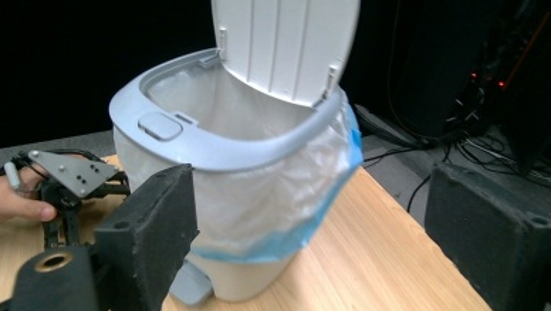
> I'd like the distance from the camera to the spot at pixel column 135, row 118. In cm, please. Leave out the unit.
25.5
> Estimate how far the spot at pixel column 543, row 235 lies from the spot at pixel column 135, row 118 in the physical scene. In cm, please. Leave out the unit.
26.2
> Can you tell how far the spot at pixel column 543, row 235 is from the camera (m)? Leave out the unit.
0.059
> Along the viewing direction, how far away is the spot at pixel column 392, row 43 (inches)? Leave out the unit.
58.9
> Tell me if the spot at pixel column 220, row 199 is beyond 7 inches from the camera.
yes
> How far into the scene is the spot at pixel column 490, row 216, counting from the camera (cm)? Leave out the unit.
6.9
